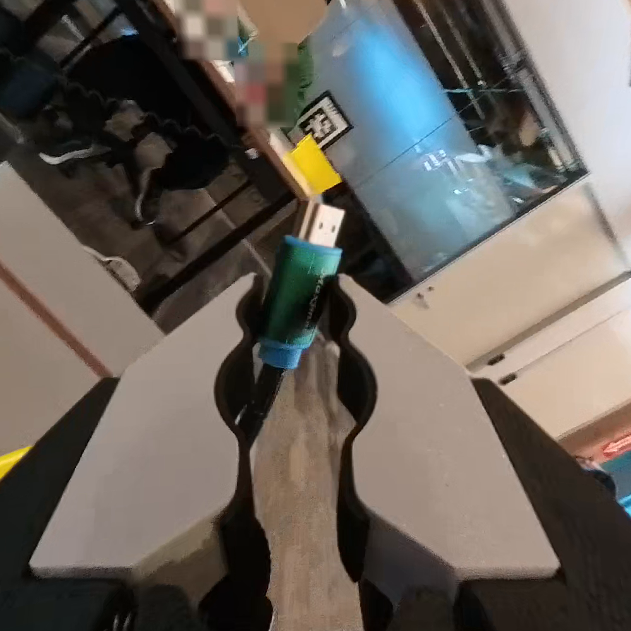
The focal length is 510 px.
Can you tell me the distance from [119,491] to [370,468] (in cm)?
3.7

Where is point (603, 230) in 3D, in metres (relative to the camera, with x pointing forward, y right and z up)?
(4.126, 2.271, 0.669)

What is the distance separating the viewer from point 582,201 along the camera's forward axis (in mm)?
4039

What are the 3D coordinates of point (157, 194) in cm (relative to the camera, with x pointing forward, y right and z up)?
(247.0, -77.7, 58.9)

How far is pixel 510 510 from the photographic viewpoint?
0.234ft

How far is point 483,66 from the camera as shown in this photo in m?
3.694

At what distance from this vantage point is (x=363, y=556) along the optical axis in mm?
73

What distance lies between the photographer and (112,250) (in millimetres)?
2243

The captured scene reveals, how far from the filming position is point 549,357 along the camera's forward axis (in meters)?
4.547

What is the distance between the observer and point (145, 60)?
1.750 metres

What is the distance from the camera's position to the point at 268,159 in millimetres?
1730

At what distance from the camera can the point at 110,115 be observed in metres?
1.907

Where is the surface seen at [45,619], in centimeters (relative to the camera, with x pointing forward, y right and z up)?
(5.7, -3.1, -3.5)
